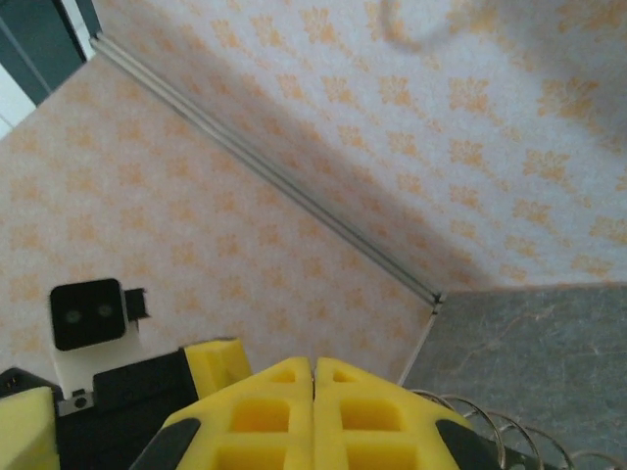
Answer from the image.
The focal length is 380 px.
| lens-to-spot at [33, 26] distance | 92 inches |
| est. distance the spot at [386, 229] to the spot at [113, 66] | 27 inches |
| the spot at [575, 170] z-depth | 17 inches |
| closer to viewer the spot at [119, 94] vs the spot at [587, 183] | the spot at [587, 183] |
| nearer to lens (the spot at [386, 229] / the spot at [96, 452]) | the spot at [96, 452] |
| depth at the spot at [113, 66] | 32 inches |
